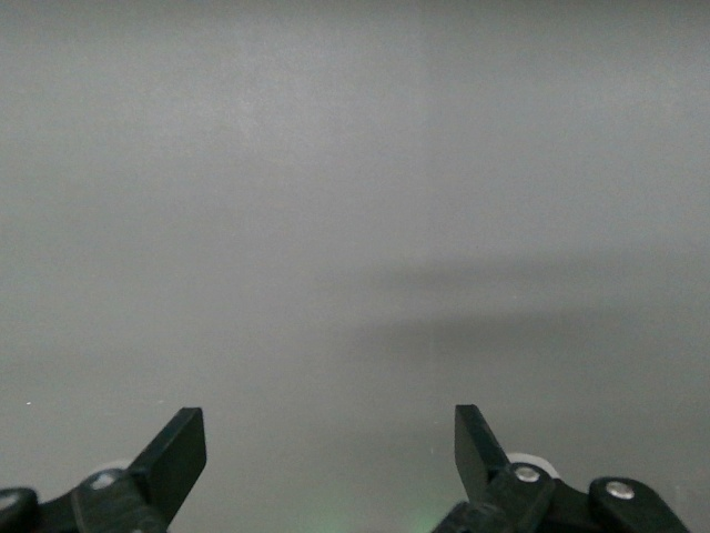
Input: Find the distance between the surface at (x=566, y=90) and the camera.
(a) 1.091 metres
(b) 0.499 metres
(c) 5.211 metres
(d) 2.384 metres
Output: (b)
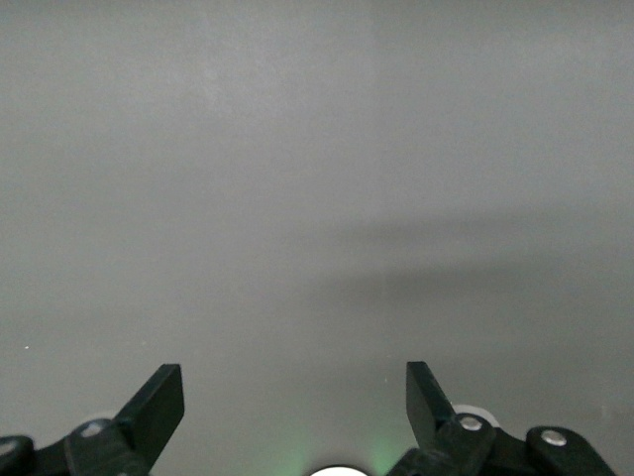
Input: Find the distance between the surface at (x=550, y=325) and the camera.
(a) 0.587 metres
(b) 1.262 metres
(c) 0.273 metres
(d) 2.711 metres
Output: (a)
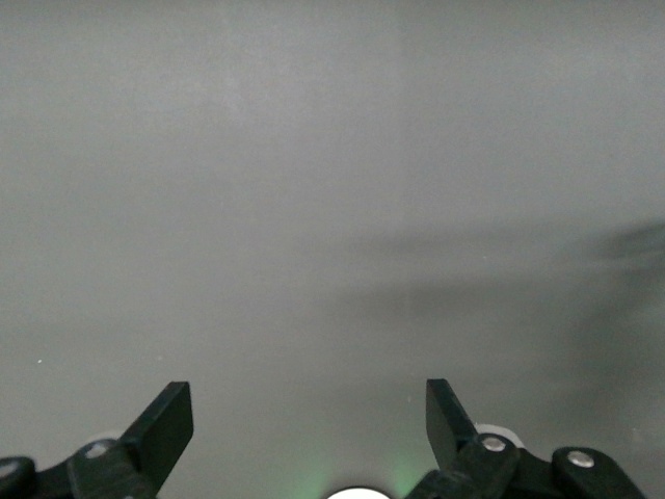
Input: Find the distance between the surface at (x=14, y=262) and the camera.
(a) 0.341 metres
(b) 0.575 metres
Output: (b)
